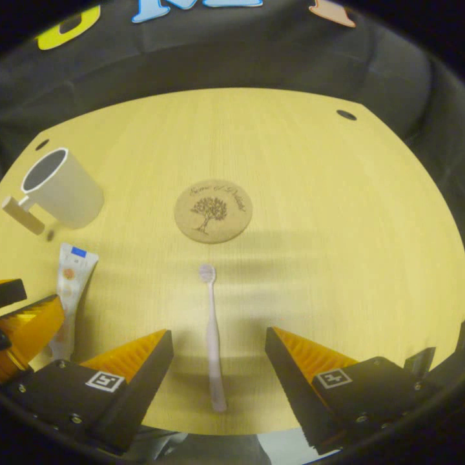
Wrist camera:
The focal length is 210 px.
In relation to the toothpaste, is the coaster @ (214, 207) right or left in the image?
right
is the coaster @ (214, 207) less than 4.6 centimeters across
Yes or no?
no
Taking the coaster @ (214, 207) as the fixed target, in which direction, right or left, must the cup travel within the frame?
right
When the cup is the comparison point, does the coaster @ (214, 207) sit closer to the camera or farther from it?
farther
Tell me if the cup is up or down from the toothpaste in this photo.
up
